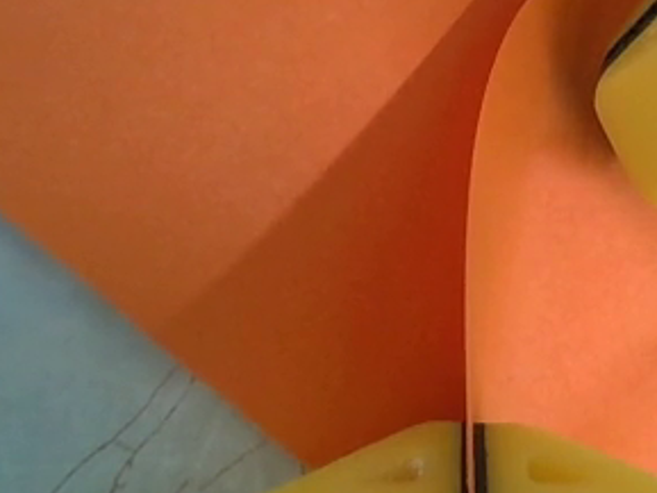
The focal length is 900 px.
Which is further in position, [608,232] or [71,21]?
[608,232]

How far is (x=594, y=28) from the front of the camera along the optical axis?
0.302 feet

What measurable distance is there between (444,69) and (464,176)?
11 mm

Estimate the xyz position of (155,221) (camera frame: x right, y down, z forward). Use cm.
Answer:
(-1.5, -0.2, 8.1)

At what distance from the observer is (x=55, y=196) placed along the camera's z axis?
0.254ft

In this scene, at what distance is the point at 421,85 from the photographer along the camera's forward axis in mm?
87

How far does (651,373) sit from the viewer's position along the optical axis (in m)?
0.104

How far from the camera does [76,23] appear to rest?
0.244 feet

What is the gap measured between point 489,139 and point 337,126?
0.017 meters

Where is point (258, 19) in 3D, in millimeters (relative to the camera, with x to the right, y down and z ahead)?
(-6, -20, 79)

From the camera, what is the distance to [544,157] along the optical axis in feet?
0.303

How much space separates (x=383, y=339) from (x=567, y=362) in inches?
0.90

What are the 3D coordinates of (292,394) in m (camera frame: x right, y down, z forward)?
(-0.003, 0.014, 0.089)

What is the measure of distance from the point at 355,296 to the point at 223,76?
25mm

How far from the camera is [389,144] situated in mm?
86

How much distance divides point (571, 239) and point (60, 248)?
0.051 meters

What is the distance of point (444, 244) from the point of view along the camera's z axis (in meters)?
0.091

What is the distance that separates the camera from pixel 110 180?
3.09 inches
